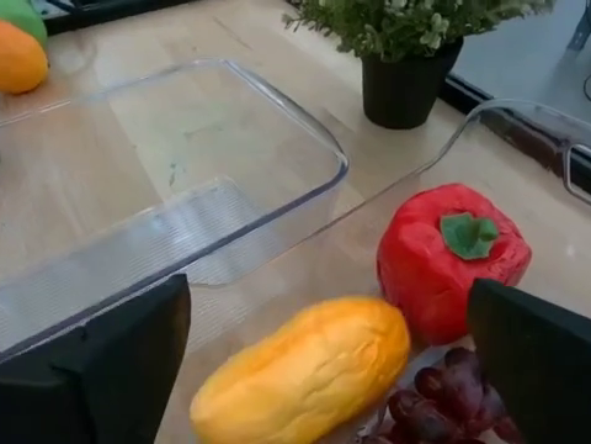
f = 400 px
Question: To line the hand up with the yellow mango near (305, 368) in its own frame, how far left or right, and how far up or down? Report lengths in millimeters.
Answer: Shift 3 millimeters to the left and 66 millimeters down.

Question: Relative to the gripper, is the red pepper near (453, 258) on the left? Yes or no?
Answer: No

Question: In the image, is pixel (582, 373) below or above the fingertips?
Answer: Pixel (582, 373) appears below the fingertips in the image.

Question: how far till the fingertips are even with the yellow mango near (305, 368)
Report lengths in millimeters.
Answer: Something like 48 millimeters.

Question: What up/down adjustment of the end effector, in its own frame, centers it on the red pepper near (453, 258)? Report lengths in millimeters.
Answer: The gripper's vertical error to the red pepper near (453, 258), expressed in its own frame, is 26 millimeters down.

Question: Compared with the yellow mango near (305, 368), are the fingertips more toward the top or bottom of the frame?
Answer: The fingertips are nearer the top of the frame than the yellow mango near (305, 368).

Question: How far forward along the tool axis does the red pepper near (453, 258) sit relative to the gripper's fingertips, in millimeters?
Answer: Approx. 78 millimeters.

